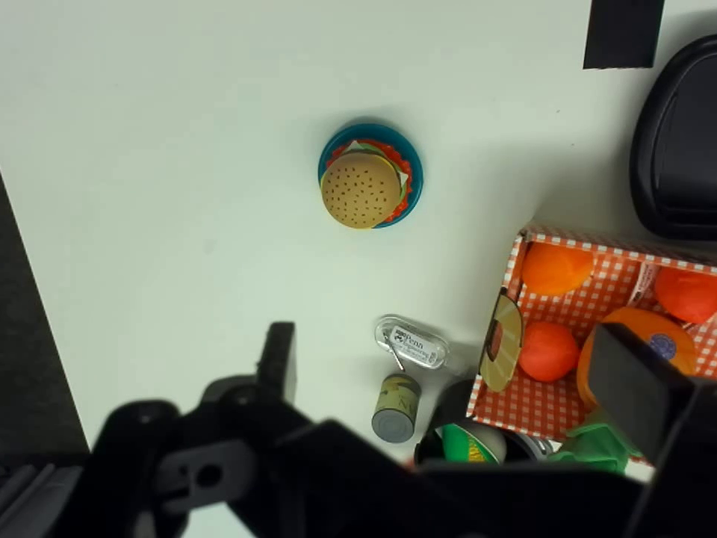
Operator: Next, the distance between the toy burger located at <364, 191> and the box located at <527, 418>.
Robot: 24.4 centimeters.
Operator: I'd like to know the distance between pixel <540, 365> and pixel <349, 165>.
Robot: 24.6 centimeters.
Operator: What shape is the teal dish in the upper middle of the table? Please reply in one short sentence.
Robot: The teal dish is round.
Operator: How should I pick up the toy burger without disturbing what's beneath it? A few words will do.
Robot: Grip the bun's sides gently, lift straight up.
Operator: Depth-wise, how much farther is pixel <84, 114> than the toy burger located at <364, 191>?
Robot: 9.7 centimeters.
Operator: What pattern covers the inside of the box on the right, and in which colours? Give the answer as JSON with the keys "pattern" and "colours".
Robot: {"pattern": "checked gingham", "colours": ["red", "white"]}
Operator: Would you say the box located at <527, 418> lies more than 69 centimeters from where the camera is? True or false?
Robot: False.
